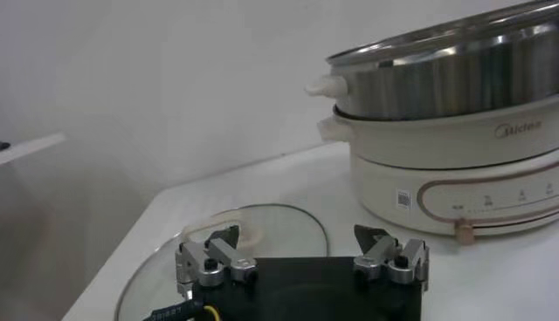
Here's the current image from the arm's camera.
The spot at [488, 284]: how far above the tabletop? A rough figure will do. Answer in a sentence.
It's 0 millimetres up.
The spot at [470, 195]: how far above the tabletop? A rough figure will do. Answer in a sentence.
Its height is 64 millimetres.
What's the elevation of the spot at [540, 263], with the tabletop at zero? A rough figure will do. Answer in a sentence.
Its height is 0 millimetres.
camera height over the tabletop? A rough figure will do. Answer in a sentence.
It's 242 millimetres up.
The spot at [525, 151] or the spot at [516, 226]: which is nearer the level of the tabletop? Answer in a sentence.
The spot at [516, 226] is lower.
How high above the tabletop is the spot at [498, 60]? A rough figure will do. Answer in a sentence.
Its height is 193 millimetres.
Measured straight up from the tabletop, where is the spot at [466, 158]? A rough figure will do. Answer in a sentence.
Its height is 105 millimetres.
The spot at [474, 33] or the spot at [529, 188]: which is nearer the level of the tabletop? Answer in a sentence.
It's the spot at [529, 188].
